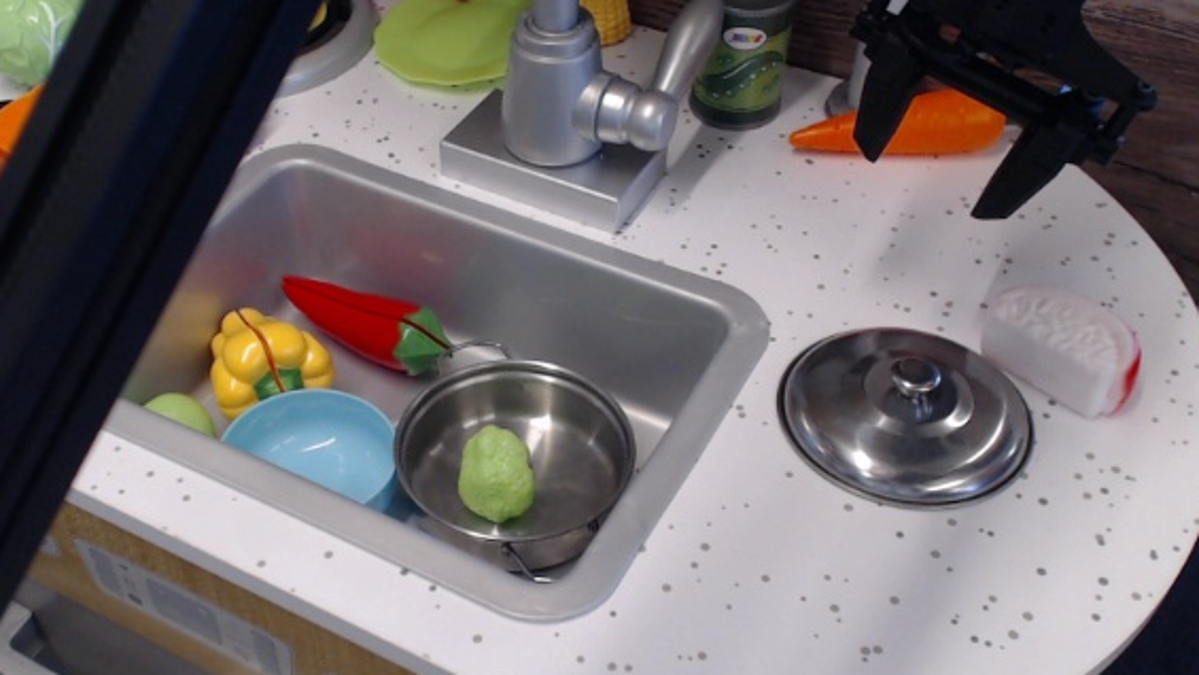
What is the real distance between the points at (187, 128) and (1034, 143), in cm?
36.2
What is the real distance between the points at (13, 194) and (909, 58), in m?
0.360
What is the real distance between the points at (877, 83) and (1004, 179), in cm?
5.7
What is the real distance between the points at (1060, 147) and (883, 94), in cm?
6.3
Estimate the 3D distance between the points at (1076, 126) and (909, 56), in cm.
6.1
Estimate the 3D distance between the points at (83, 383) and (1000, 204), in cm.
38.3
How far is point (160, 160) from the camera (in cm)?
15.9
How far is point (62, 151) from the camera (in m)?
0.156
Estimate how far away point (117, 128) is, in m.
0.152
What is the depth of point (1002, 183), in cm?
46.2
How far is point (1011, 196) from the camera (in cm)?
46.4
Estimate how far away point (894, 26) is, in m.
0.450
